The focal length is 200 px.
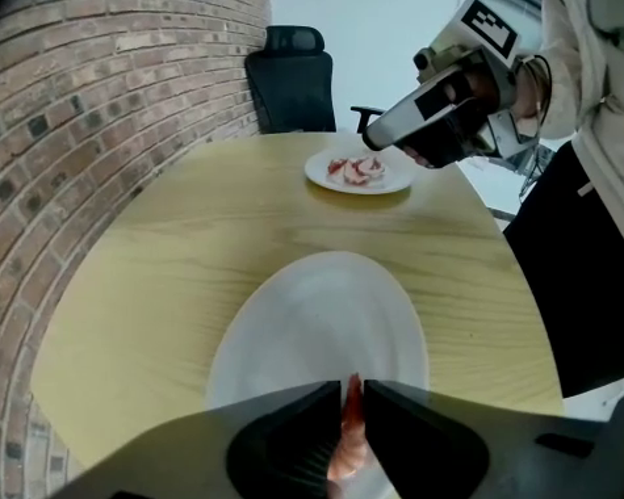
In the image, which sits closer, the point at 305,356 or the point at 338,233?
the point at 305,356

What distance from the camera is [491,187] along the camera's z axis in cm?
123.2

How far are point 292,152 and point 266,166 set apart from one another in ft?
0.207

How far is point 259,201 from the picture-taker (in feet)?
0.825

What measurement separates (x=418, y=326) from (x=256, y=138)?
1.668 feet

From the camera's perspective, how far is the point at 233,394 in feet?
0.323

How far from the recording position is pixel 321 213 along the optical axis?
22.0 centimetres

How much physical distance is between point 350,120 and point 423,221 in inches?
54.57

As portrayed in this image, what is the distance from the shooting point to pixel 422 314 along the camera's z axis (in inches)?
4.91

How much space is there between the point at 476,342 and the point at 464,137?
0.693ft

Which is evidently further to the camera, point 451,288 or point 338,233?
point 338,233

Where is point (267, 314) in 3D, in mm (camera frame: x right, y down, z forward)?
(-32, 44, 132)

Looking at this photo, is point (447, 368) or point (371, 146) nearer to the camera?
point (447, 368)

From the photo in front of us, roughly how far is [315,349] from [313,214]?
0.474ft

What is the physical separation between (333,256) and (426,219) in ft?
0.411

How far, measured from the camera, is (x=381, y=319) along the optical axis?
0.398 ft

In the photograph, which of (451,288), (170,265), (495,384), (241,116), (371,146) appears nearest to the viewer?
(495,384)

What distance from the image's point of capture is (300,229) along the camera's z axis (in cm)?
20.5

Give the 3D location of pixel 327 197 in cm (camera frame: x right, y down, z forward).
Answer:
(1.8, -6.3, 24.0)

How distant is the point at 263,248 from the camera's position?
192 millimetres

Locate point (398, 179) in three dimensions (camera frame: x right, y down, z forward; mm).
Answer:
(114, -99, 249)

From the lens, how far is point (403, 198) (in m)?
0.227

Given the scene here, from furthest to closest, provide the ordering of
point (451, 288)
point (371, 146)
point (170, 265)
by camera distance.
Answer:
point (170, 265) > point (371, 146) > point (451, 288)
